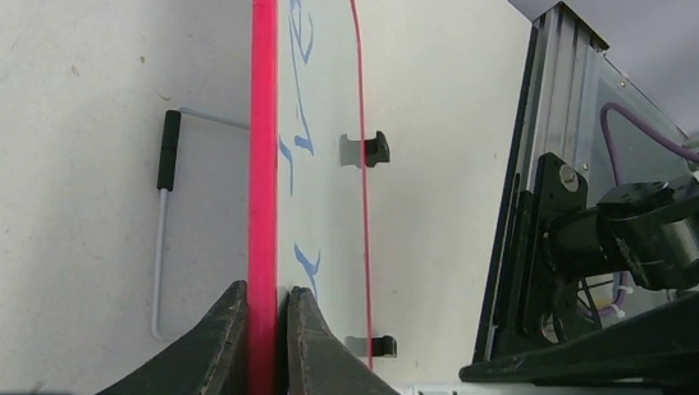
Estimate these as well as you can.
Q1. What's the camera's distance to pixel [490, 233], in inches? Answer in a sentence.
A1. Relative to the camera, pixel [490, 233] sits at a depth of 20.5 in.

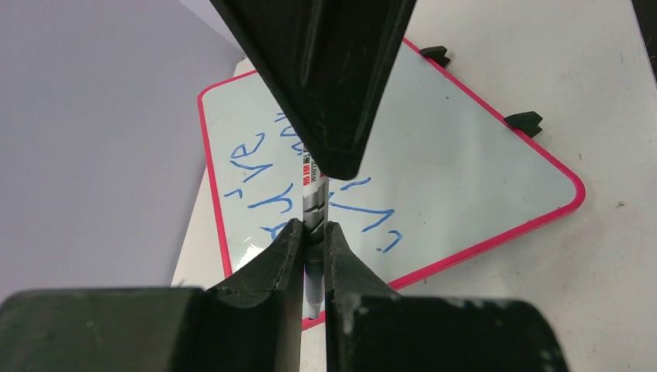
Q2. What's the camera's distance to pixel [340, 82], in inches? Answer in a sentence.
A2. Relative to the camera, pixel [340, 82] sits at a depth of 3.9 in.

